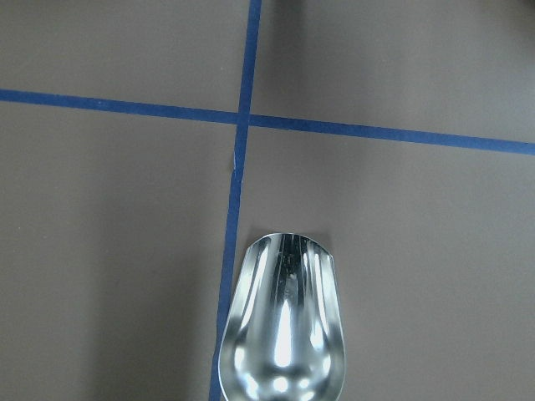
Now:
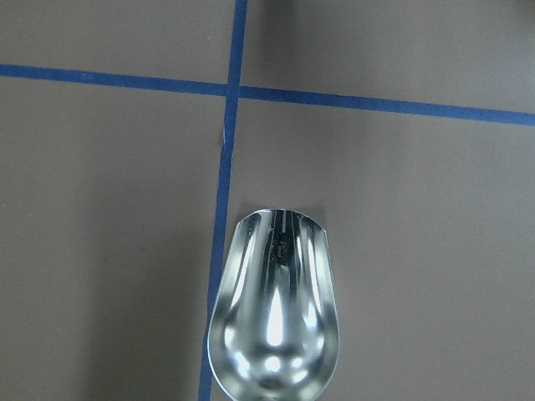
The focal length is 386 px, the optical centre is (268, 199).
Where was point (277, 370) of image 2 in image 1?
[284, 390]
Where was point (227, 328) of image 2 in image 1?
[237, 350]
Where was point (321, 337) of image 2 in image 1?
[327, 359]
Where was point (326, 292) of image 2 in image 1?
[332, 315]
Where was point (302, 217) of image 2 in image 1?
[309, 241]
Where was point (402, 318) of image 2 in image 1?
[405, 339]
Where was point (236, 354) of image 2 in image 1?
[246, 375]
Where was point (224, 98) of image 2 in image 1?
[235, 125]
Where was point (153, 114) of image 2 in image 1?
[166, 140]
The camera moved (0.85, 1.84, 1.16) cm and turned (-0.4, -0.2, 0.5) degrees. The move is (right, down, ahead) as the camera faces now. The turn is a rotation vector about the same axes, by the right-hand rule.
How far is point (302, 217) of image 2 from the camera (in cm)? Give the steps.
Match in image 1: (309, 241)
Lens distortion: small
Corrected for the turn = (309, 241) rotated by (0.4, 0.2, -0.5) degrees = (311, 238)
Disparity in y = 238 - 217 = 21 px
Pixels from centre = 238 - 199 = 39 px
Depth = (focal length * move down - pixels from centre * move ahead) / disparity = (386 * 1.84 - 39 * 1.16) / 21 = (710.24 - 45.24) / 21 = 665 / 21 = 31.7 cm
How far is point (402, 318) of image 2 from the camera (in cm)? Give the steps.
Match in image 1: (405, 339)
Lens distortion: small
Corrected for the turn = (405, 339) rotated by (0.4, 0.2, -0.5) degrees = (407, 335)
Disparity in y = 335 - 318 = 17 px
Pixels from centre = 335 - 199 = 136 px
Depth = (focal length * move down - pixels from centre * move ahead) / disparity = (386 * 1.84 - 136 * 1.16) / 17 = (710.24 - 157.76) / 17 = 552.48 / 17 = 32.5 cm
